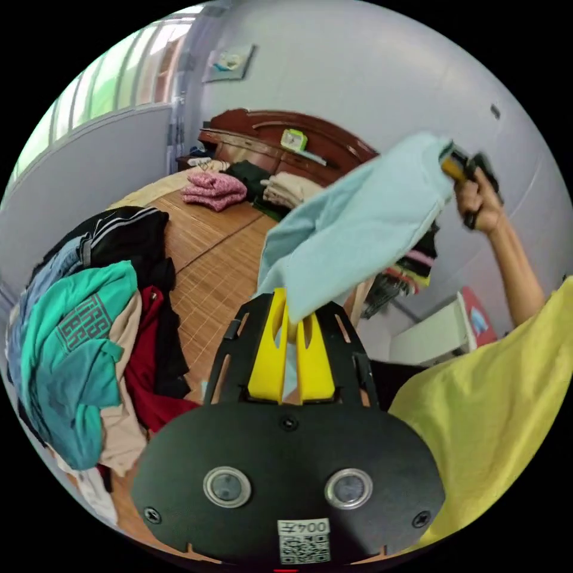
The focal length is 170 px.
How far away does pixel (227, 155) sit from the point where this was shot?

1307 millimetres

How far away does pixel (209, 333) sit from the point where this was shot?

497 millimetres

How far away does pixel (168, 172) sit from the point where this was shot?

1645 millimetres

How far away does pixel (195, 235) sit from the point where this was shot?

718 millimetres

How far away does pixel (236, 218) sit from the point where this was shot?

896 millimetres

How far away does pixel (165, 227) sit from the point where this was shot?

699 millimetres

